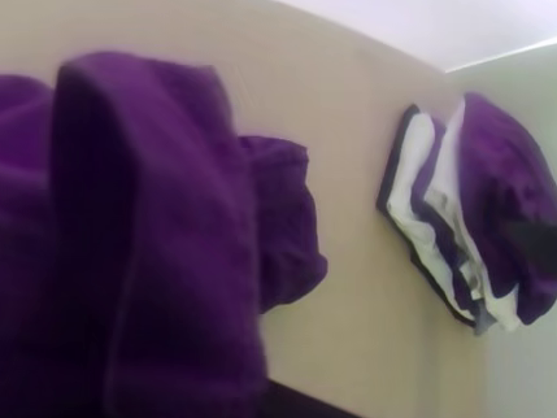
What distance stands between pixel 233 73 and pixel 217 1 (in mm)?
79

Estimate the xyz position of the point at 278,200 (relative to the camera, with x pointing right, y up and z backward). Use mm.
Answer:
(0, 6, -333)

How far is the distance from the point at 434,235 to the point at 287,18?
31.1 cm

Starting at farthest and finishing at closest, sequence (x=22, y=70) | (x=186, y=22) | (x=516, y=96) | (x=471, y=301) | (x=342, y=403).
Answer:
(x=516, y=96), (x=471, y=301), (x=342, y=403), (x=186, y=22), (x=22, y=70)

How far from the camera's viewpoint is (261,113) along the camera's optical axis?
423mm

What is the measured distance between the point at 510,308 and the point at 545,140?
0.63 meters

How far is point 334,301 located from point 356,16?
1.737 ft

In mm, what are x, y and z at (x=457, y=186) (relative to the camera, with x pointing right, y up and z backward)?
(206, 29, -486)

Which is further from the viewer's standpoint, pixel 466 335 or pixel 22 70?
pixel 466 335

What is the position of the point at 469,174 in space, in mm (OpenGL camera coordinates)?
(214, 42, -468)

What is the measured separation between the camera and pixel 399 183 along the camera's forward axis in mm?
516

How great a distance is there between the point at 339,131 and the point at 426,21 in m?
0.46

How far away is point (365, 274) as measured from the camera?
0.50 meters

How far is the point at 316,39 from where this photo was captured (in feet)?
1.65

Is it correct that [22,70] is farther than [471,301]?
No

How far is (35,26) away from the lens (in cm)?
28.0

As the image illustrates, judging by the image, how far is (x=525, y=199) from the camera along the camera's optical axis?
465 millimetres

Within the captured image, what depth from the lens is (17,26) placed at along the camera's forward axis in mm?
270

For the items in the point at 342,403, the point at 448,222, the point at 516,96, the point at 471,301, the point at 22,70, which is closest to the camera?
the point at 22,70

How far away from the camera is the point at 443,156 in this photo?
1.680 feet

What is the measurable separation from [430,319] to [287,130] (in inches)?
13.72

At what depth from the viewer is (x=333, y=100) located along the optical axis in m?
0.50

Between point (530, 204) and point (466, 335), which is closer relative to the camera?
point (530, 204)
